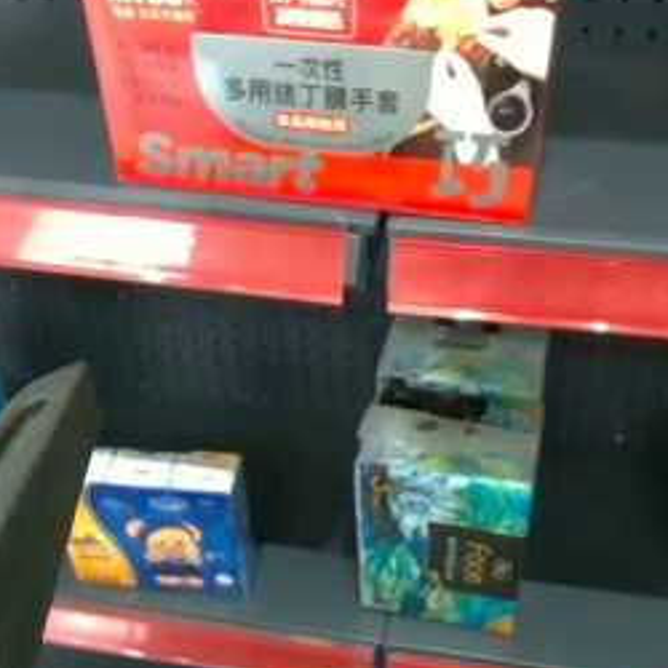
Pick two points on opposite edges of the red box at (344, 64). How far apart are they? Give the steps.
Physical size ≈ 23.4 cm
Edges: (91, 37), (548, 87)
Apparent size = √((548 − 91)² + (87 − 37)²) = 460 px
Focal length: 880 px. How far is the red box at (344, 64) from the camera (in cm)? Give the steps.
Distance = focal length × physical size / apparent size = 880 × 23.4 / 460 = 44.8 cm
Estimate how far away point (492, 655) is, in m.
0.730
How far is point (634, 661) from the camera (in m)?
0.729
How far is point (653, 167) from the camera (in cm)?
52.9
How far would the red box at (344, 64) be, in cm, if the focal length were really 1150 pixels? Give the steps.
Distance = focal length × physical size / apparent size = 1150 × 23.4 / 460 = 58.5 cm
